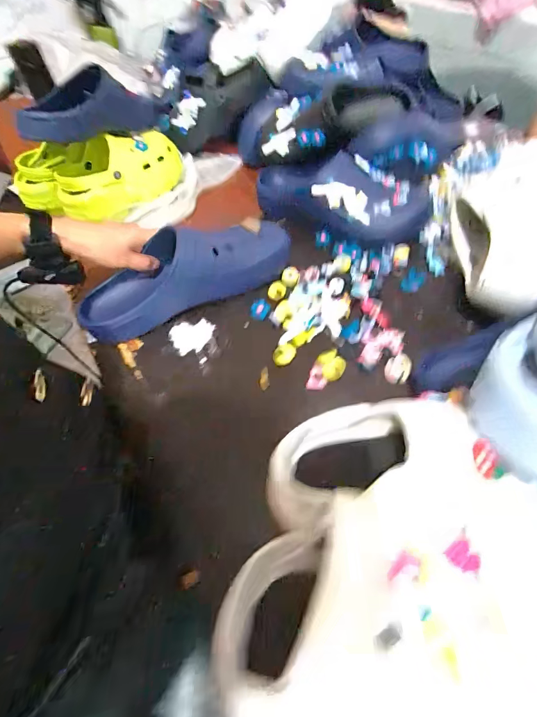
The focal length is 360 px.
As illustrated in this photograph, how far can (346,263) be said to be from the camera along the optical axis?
20.83 inches

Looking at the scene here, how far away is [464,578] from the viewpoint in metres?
0.190

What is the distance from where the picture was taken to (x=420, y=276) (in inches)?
20.03

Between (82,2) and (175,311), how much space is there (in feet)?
5.654

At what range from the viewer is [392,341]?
0.445 metres

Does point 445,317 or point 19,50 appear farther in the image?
point 19,50

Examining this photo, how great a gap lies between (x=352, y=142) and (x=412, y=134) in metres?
0.099

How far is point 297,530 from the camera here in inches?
11.57

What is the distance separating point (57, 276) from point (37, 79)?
64.1cm

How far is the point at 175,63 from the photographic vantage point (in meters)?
0.819

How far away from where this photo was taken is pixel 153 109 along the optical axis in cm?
70.6

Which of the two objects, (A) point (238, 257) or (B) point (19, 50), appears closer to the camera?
(A) point (238, 257)

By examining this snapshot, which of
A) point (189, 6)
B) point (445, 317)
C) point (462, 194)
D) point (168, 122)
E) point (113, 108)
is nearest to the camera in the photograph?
point (462, 194)

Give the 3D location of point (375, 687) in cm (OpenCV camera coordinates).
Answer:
(5.2, 15.5, 19.3)

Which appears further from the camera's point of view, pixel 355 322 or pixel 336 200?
pixel 336 200

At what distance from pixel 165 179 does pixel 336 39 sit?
18.75 inches

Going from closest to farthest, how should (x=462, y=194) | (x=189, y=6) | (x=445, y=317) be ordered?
(x=462, y=194) < (x=445, y=317) < (x=189, y=6)

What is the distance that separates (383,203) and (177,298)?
13.52 inches

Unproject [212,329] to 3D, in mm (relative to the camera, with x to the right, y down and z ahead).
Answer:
(-76, -44, 490)

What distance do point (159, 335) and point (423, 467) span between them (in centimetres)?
37.1

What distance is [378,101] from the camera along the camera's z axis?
56.4cm

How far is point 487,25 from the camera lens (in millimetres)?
1171

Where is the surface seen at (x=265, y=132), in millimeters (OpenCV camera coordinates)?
(-7, -469, 676)
